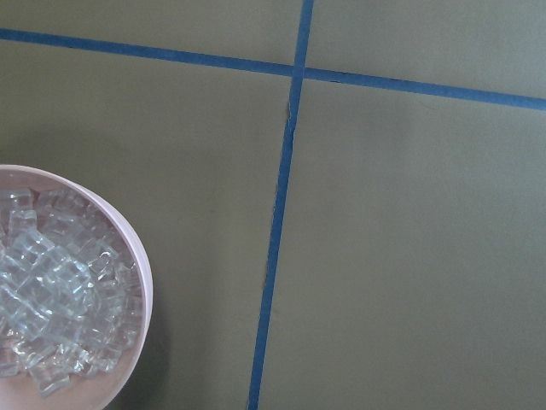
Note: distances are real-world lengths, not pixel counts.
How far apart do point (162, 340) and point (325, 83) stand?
0.946 feet

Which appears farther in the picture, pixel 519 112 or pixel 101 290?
pixel 519 112

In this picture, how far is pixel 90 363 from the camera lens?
0.321 m

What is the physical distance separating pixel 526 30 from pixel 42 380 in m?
0.519

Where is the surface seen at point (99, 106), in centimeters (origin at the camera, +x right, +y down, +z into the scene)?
(-16.4, -9.1, 37.0)

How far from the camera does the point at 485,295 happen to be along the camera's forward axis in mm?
374

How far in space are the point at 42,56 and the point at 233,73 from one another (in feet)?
0.591

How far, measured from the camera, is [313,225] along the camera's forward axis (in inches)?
14.68

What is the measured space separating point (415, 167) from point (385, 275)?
0.105 metres

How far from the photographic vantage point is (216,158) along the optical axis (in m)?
0.371

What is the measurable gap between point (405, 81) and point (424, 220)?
13.1 cm

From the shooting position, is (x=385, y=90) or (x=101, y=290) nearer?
(x=101, y=290)

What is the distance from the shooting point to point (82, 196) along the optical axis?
324 millimetres

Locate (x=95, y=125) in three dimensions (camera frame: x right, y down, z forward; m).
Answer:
(-0.167, -0.074, 0.371)

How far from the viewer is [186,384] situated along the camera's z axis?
1.248 ft

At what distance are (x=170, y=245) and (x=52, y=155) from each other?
0.139m

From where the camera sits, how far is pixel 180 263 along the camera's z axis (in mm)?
375

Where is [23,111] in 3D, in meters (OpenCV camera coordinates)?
(-0.236, -0.087, 0.371)

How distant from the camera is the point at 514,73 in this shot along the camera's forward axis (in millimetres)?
365

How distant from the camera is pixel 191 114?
1.212 ft

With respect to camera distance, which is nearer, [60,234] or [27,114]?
[60,234]
